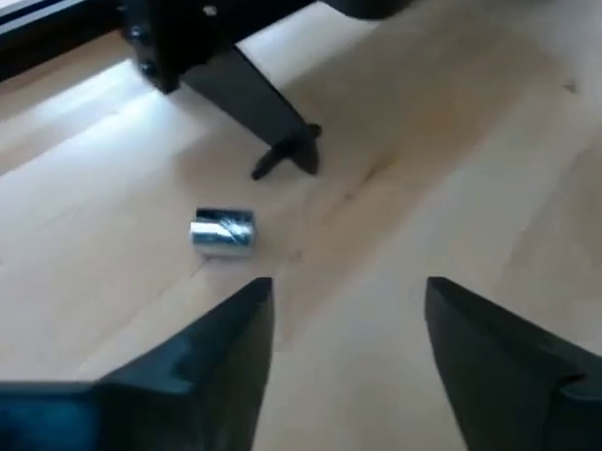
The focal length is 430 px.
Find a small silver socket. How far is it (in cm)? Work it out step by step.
Location: (220, 231)
Edge pixels: (190, 232), (254, 232)
Apparent size = 254 - 190 = 64 px
Actual size: about 2.2 cm
Distance from the camera = focal length * actual size / apparent size = 430 * 2.2 / 64 = 14.8 cm
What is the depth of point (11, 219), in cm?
15.9
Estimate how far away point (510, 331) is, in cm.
7.5
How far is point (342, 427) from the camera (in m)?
0.13
